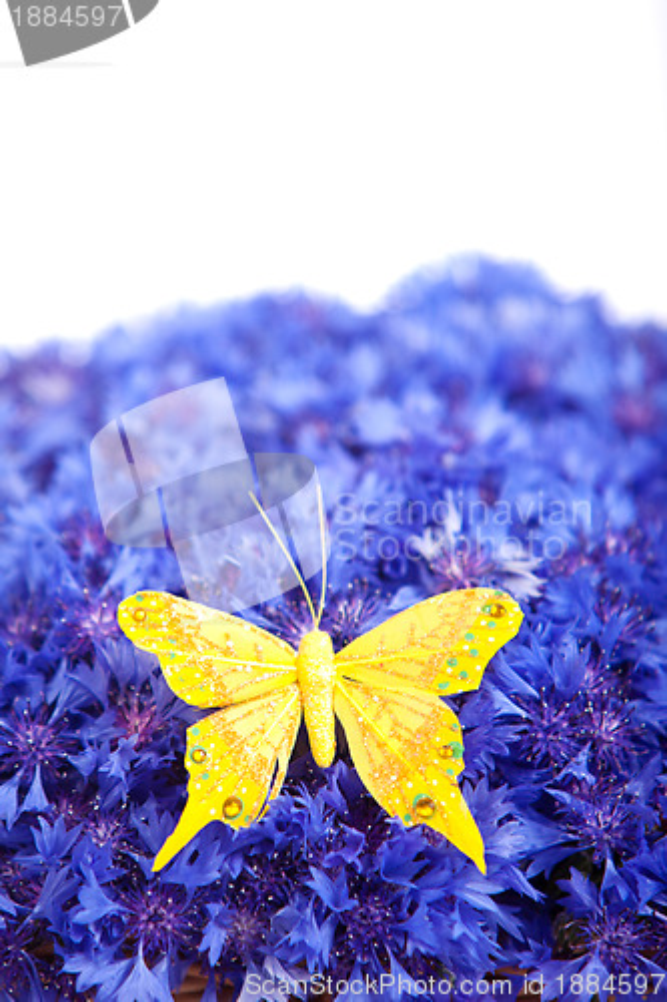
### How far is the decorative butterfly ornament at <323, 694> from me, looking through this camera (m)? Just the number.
0.244

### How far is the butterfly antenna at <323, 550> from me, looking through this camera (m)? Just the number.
0.280

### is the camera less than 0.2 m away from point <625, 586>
no

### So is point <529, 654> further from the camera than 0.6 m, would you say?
no

